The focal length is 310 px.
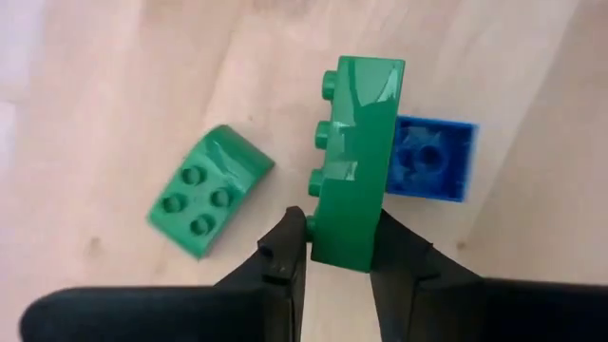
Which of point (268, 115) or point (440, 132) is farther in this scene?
point (268, 115)

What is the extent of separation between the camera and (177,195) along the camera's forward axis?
5.24 inches

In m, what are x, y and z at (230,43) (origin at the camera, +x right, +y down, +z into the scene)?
(-0.036, -0.062, 0.144)

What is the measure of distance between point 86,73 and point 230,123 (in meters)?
0.076

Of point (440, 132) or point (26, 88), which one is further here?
point (26, 88)

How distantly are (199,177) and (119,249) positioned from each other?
7.2 centimetres

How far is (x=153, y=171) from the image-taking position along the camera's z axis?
154 millimetres

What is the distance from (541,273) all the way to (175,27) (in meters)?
0.211

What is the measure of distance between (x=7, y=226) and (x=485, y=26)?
0.260 m

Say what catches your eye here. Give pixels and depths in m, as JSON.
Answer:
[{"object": "green slope brick", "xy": [207, 191], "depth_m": 0.133}, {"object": "blue brick", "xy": [432, 158], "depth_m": 0.120}, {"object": "long green brick", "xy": [353, 161], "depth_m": 0.089}]

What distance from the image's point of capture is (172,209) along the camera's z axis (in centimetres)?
13.5

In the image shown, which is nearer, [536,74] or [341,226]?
[341,226]

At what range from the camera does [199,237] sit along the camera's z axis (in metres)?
0.135

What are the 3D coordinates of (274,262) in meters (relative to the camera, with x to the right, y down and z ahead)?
(-0.007, 0.019, 0.067)

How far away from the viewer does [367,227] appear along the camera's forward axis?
0.091 metres

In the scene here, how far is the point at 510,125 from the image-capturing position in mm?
140

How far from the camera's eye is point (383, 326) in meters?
0.084

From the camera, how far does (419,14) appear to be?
137 millimetres
